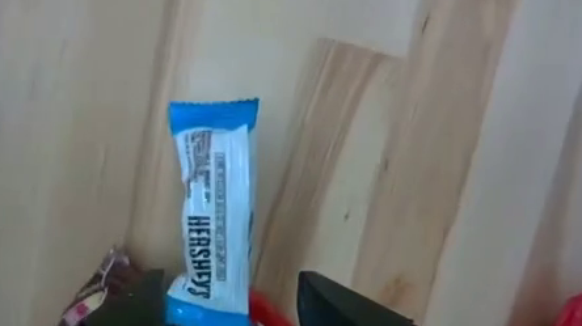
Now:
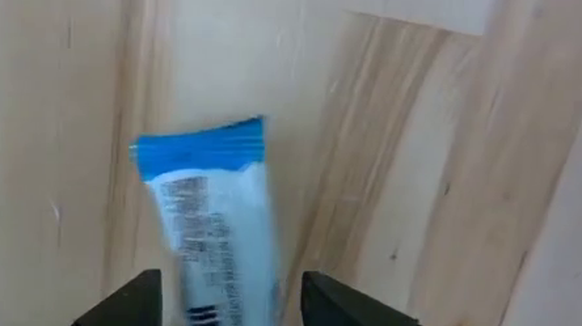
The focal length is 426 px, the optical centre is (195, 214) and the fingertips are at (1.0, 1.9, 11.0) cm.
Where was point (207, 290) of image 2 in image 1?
[204, 204]
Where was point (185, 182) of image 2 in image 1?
[199, 133]
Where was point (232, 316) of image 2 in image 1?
[219, 226]
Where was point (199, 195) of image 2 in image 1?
[208, 141]
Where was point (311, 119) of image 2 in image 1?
[286, 105]
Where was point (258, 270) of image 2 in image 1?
[243, 198]
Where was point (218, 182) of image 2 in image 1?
[221, 136]
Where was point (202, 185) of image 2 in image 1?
[210, 135]
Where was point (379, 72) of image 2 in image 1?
[334, 77]
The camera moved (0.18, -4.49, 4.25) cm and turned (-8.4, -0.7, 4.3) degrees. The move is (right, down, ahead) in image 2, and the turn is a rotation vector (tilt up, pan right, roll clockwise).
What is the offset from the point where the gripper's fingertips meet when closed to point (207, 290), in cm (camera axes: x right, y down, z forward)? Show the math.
In image 1: (204, 204)
Lens distortion: small
With the camera's turn undone = (204, 204) rotated by (8.4, 0.7, -4.3) degrees = (206, 140)
Shift in y = 140 − 290 = -150 px
Pixels from centre = 140 − 214 = -74 px
Depth = (focal length × move down − pixels from centre × move ahead) / shift = (426 × (-4.49) − (-74) × 4.25) / (-150) = (-1912.74 − (-314.5)) / (-150) = -1598.24 / (-150) = 10.7 cm
Right of the camera = (x − centre x) × depth / focal length = (207 − 195) × 10.7 / 426 = 0.3 cm
Down from the camera = (y − centre y) × depth / focal length = (290 − 214) × 10.7 / 426 = 1.9 cm
From the fingertips = (right, down, depth) − fingertips = (0.3, 1.9, 10.7) − (1.0, 1.9, 11.0) = (-0.7, 0.0, -0.3) cm
Would the fingertips close on that exact spot? yes
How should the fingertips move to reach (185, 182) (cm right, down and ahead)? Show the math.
In image 1: (199, 133)
Lens distortion: small
With the camera's turn undone = (199, 133) rotated by (8.4, 0.7, -4.3) degrees = (196, 66)
Shift in y = 66 − 182 = -116 px
Pixels from centre = 66 − 214 = -148 px
Depth = (focal length × move down − pixels from centre × move ahead) / shift = (426 × (-4.49) − (-148) × 4.25) / (-116) = (-1912.74 − (-629)) / (-116) = -1283.74 / (-116) = 11.1 cm
Right of the camera = (x − centre x) × depth / focal length = (185 − 195) × 11.1 / 426 = -0.3 cm
Down from the camera = (y − centre y) × depth / focal length = (182 − 214) × 11.1 / 426 = -0.8 cm
From the fingertips = (right, down, depth) − fingertips = (-0.3, -0.8, 11.1) − (1.0, 1.9, 11.0) = (-1.3, -2.7, 0.1) cm
Would the fingertips close on that exact spot? no
